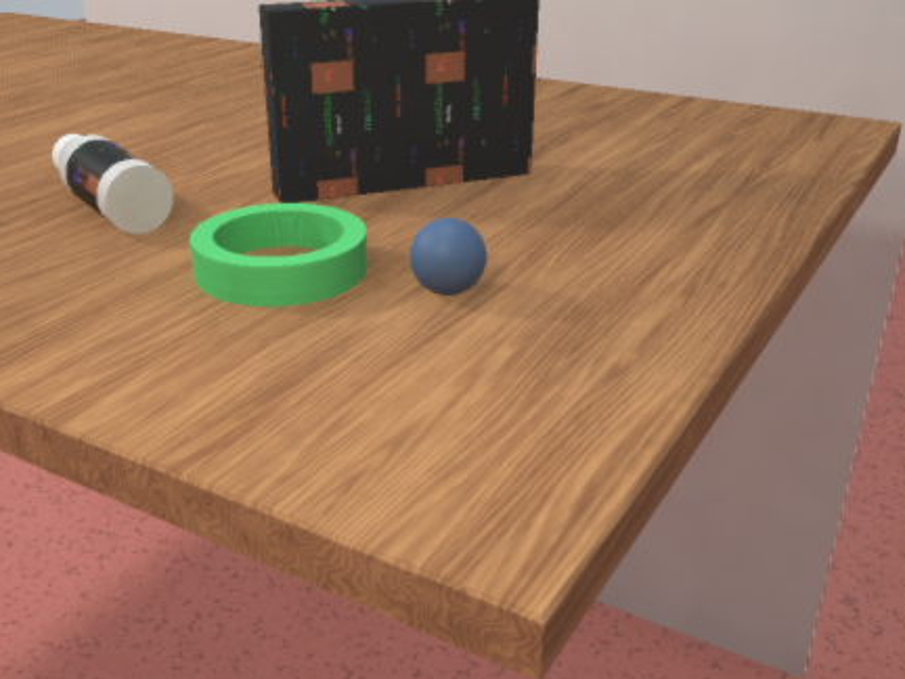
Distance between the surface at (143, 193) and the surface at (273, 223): 0.090 metres
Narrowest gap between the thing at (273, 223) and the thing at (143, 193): 0.058 metres
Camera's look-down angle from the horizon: 27 deg
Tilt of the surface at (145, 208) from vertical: 0 deg
